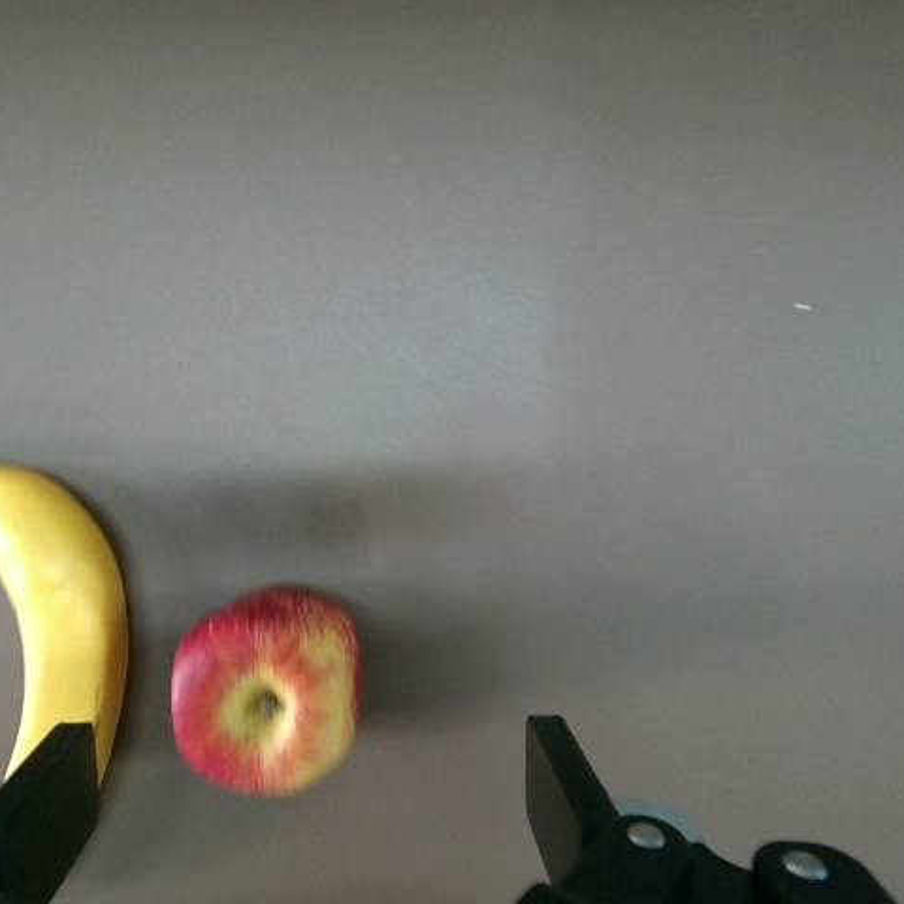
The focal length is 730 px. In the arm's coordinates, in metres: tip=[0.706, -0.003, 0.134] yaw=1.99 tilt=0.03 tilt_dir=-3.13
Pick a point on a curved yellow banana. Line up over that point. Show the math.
Curved yellow banana: at (48, 550)
Spot straight below the gripper: (334, 588)
Error right in the picture ≈ -0.108 m
Error up in the picture ≈ 0.023 m
Picture right, in the arm's axes = (cos(yaw), sin(yaw)) = (cos(1.99), sin(1.99)) = (-0.407, 0.913)
Picture up, in the arm's axes = (-sin(yaw), cos(yaw)) = (-0.913, -0.407)
Move = error right × picture right + error up × picture up = -0.108 × (-0.407, 0.913) + 0.023 × (-0.913, -0.407) = (0.023, -0.108) m
New position = tip + move = (0.706, -0.003) + (0.023, -0.108) = (0.729, -0.111) m
Length of the move = √(0.023² + (-0.108)²) = 0.110 m
Lined up already (within 0.02 m)? 0.110 ≥ 0.02, so no
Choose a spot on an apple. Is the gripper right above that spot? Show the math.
Apple: at (266, 673)
Spot straight below the gripper: (334, 588)
Error right in the picture ≈ -0.023 m
Error up in the picture ≈ -0.017 m
Picture right, in the arm's axes = (cos(yaw), sin(yaw)) = (cos(1.99), sin(1.99)) = (-0.407, 0.913)
Picture up, in the arm's axes = (-sin(yaw), cos(yaw)) = (-0.913, -0.407)
Move = error right × picture right + error up × picture up = -0.023 × (-0.407, 0.913) + (-0.017) × (-0.913, -0.407) = (0.025, -0.014) m
New position = tip + move = (0.706, -0.003) + (0.025, -0.014) = (0.731, -0.017) m
Length of the move = √(0.025² + (-0.014)²) = 0.029 m
Lined up (within 0.02 m)? 0.029 ≥ 0.02, so no
